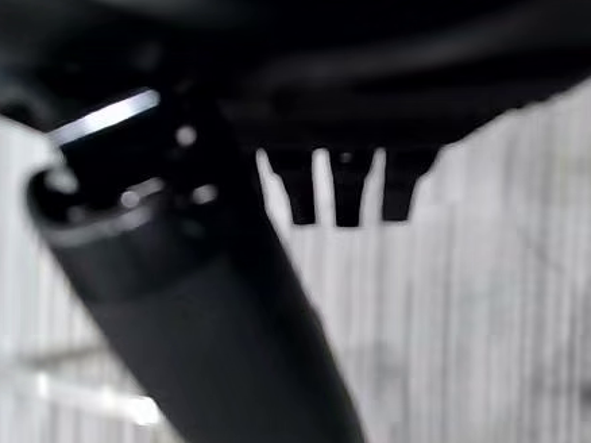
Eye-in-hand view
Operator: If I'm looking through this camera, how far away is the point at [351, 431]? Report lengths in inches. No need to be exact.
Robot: 3 inches
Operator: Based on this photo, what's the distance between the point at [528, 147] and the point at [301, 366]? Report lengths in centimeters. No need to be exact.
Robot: 60 centimeters
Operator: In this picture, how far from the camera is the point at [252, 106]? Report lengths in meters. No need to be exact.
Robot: 0.07 meters
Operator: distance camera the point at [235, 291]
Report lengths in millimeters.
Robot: 62 millimeters
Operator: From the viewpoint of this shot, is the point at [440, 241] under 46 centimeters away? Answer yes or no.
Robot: no
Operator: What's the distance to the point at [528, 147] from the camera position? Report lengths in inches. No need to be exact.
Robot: 22 inches
